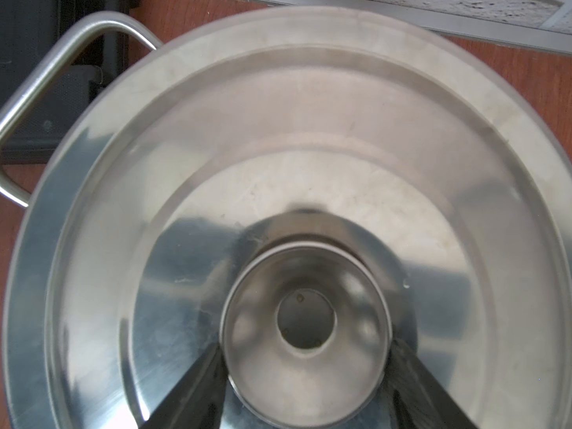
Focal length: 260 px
Query: whats the distance gripper tips -> the lid at column 319, row 124
Report lengths in cm. Format: JSON
Result: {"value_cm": 8}
